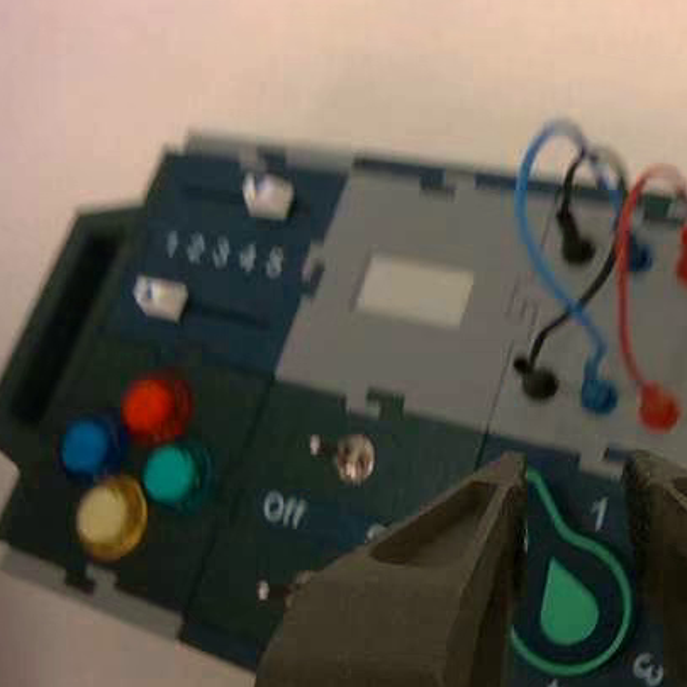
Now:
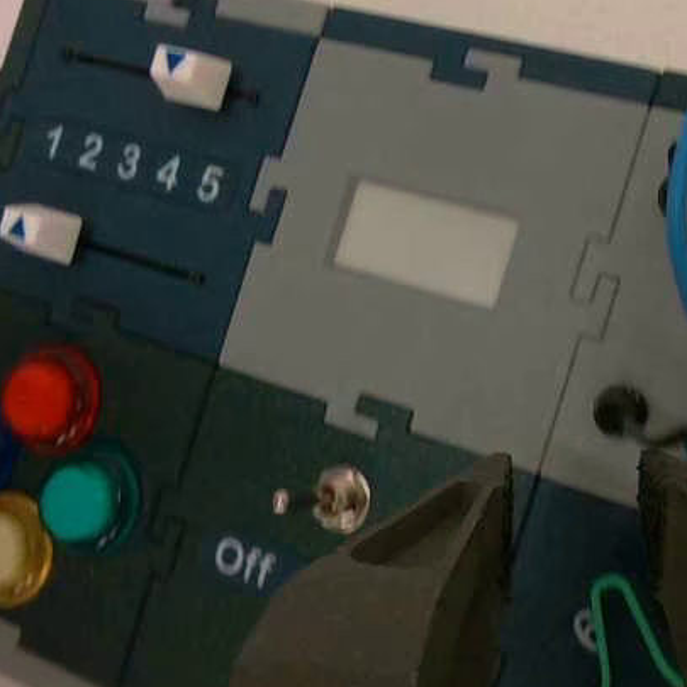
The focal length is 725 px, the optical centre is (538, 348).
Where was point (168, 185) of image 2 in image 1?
[247, 267]
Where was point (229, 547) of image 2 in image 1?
[274, 500]
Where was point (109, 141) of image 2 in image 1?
[208, 239]
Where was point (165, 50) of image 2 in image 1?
[252, 178]
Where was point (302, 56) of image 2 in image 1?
[337, 185]
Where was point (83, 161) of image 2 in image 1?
[191, 255]
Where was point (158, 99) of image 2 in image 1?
[246, 215]
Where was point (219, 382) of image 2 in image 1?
[274, 388]
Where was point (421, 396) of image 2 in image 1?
[409, 385]
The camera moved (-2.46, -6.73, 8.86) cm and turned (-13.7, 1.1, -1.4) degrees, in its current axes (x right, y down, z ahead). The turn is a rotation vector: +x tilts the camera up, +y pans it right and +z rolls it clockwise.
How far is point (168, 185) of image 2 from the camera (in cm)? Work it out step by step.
Same point in image 1: (247, 267)
Lens distortion: small
Without the rotation = (247, 267) rotated by (13.7, -1.1, 1.4) degrees = (217, 74)
Parallax in y = 74 − 185 = -111 px
Pixels from centre = 74 − 348 = -274 px
Depth = (focal length × move down − pixels from centre × move ahead) ÷ parallax = (725 × (-6.73) − (-274) × 8.86) ÷ (-111) = (-4879.25 − (-2427.64)) ÷ (-111) = -2451.61 ÷ (-111) = 22.1 cm
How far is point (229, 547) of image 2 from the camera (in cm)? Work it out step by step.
Same point in image 1: (274, 500)
Lens distortion: small
Without the rotation = (274, 500) rotated by (13.7, -1.1, 1.4) degrees = (262, 318)
Parallax in y = 318 − 547 = -229 px
Pixels from centre = 318 − 348 = -30 px
Depth = (focal length × move down − pixels from centre × move ahead) ÷ parallax = (725 × (-6.73) − (-30) × 8.86) ÷ (-229) = (-4879.25 − (-265.8)) ÷ (-229) = -4613.45 ÷ (-229) = 20.1 cm
